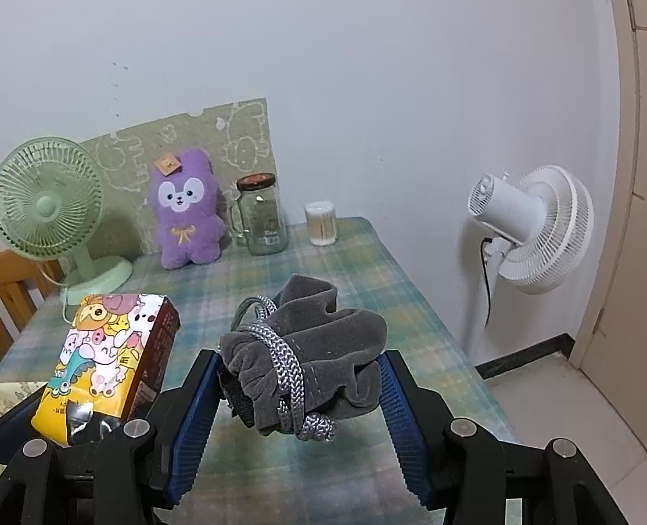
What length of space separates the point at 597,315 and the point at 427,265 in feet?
2.508

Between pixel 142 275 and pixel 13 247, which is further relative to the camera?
pixel 142 275

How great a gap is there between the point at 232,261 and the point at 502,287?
801 millimetres

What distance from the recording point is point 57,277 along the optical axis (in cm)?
67.6

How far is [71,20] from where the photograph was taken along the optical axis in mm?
464

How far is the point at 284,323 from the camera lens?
11.7 cm

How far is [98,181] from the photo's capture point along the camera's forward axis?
1.672ft

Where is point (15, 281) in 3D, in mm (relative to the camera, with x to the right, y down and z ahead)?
(-762, 45, 648)

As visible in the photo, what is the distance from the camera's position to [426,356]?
0.390 metres

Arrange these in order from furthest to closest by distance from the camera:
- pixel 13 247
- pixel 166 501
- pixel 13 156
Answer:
1. pixel 13 247
2. pixel 13 156
3. pixel 166 501

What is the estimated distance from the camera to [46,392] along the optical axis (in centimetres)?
10.8

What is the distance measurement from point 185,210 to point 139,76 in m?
0.296

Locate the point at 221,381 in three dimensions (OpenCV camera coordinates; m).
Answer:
(-0.033, 0.039, 0.110)

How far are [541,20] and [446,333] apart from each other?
33.38 inches

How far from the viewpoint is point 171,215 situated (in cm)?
61.6

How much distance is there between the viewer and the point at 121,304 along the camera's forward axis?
137mm

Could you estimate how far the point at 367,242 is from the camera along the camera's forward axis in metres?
0.666

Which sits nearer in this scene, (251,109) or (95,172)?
(95,172)

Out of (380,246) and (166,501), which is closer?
(166,501)

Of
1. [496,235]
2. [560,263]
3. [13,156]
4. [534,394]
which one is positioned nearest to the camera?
[13,156]

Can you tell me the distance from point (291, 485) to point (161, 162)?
606 mm

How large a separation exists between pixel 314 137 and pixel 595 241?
1.002 metres

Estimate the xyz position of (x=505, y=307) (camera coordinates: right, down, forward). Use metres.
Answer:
(0.588, 0.140, 1.042)
